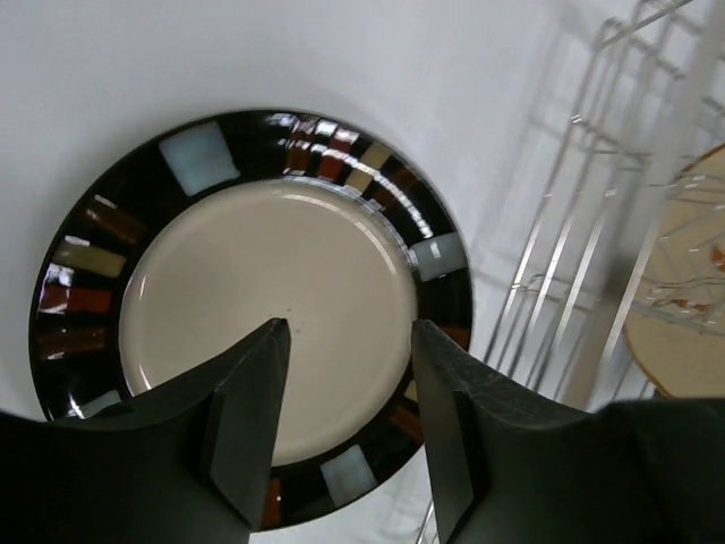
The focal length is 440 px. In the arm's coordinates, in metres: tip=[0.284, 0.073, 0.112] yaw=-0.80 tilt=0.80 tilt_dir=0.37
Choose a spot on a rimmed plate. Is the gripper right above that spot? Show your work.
Rimmed plate: pixel (261, 306)
Spot straight below the gripper: (287, 280)
Offset right in the picture ≈ -0.015 m
Offset up in the picture ≈ -0.014 m
Picture right, in the arm's axes = (cos(yaw), sin(yaw)) = (cos(-0.80), sin(-0.80)) = (0.697, -0.717)
Picture up, in the arm's axes = (-sin(yaw), cos(yaw)) = (0.717, 0.697)
Move = offset right · picture right + offset up · picture up = -0.015 · (0.697, -0.717) + (-0.014) · (0.717, 0.697) = (-0.020, 0.001) m
Target = tip + move = (0.284, 0.073) + (-0.020, 0.001) = (0.264, 0.074) m
Distance to move = √((-0.020)² + 0.001²) = 0.02002 m
Lined up (within 0.02 m)? 0.02002 ≥ 0.02, so no
